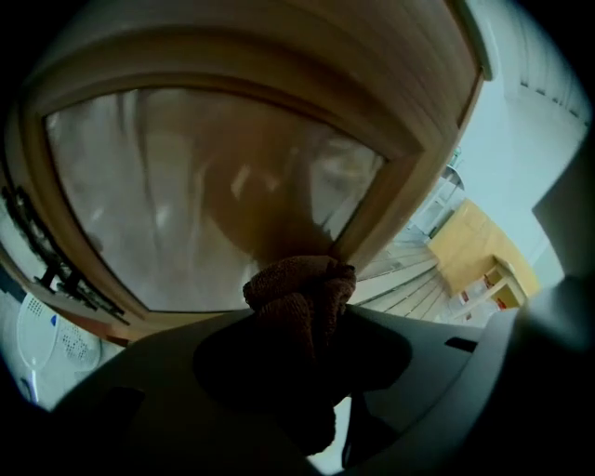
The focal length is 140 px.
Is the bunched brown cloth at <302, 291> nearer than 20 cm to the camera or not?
Yes.

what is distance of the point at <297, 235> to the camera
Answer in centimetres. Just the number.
8.0

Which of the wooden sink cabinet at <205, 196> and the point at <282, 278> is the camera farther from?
point at <282, 278>

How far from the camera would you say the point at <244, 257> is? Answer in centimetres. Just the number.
9.7

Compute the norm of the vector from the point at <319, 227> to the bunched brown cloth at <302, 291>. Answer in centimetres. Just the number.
4.9

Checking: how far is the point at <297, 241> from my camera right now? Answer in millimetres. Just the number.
100

